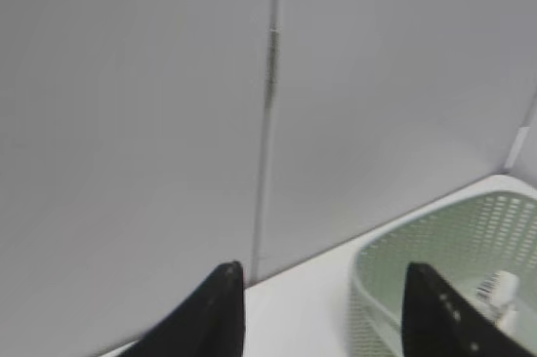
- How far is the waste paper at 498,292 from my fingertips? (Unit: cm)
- That's about 33.8 centimetres.
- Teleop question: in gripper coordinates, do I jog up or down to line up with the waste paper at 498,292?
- Shift down.
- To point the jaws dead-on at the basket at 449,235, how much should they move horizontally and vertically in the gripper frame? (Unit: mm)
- You'd move 114 millimetres to the right and 128 millimetres down.
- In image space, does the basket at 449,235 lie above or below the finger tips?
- The basket at 449,235 appears above the finger tips in the frame.
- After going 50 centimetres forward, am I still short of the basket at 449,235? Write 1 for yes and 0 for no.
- 0
